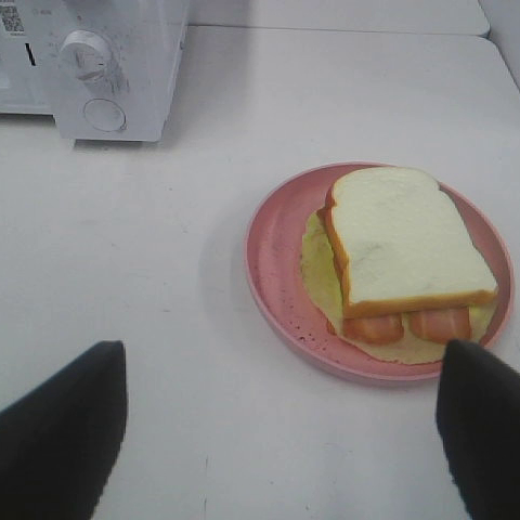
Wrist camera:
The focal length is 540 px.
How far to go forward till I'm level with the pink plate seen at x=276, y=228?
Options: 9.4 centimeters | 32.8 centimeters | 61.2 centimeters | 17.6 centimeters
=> 32.8 centimeters
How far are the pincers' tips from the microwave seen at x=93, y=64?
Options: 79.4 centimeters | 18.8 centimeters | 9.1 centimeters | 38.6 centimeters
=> 38.6 centimeters
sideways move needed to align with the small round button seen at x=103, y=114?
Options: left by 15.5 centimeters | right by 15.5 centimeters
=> left by 15.5 centimeters
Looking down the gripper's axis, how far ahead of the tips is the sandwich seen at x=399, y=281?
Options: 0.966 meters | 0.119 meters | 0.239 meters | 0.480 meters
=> 0.239 meters
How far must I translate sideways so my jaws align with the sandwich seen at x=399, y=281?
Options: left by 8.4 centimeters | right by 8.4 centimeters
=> right by 8.4 centimeters
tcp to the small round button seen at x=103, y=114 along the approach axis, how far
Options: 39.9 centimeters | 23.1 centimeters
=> 39.9 centimeters
